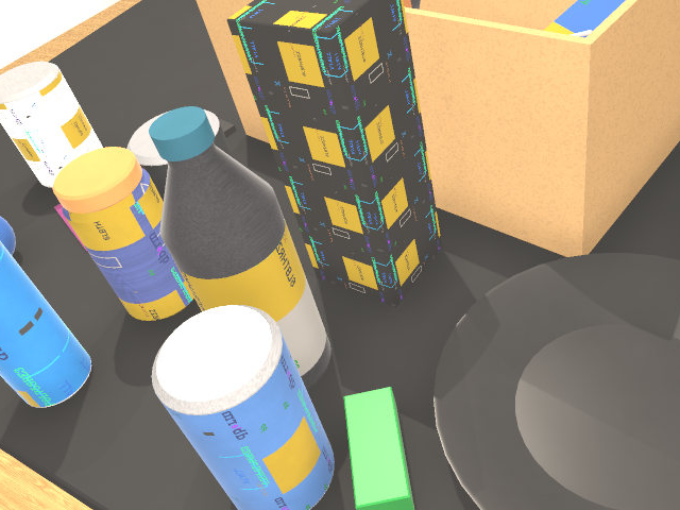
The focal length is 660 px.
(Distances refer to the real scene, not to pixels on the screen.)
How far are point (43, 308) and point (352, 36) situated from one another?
275 millimetres

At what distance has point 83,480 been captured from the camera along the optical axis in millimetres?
435

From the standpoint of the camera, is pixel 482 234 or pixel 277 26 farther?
pixel 482 234

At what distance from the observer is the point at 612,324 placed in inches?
16.71

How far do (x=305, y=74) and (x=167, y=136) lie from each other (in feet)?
0.288

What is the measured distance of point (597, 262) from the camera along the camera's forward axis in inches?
17.40

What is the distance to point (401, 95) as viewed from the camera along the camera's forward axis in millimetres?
408

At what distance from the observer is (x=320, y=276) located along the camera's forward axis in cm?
51.7

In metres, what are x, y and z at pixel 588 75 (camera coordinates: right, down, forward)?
(0.141, -0.102, 0.373)

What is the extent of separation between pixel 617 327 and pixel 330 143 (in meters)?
0.218

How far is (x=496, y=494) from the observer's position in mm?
347

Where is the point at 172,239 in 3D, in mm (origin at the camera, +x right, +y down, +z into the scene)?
(-90, -8, 361)

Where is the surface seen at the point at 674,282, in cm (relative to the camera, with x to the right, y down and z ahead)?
(21.5, 1.7, 42.1)

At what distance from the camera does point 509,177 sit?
0.469 m

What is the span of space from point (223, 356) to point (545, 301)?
22.7cm

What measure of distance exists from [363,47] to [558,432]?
245 millimetres

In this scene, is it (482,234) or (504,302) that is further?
(482,234)

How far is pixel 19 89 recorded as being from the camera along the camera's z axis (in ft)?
2.081

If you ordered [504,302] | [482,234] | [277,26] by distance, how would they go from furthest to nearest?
1. [482,234]
2. [504,302]
3. [277,26]

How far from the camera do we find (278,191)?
0.616 meters

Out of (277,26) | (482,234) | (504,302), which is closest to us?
(277,26)

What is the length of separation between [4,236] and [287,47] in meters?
0.373

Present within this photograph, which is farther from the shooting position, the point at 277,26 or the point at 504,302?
the point at 504,302
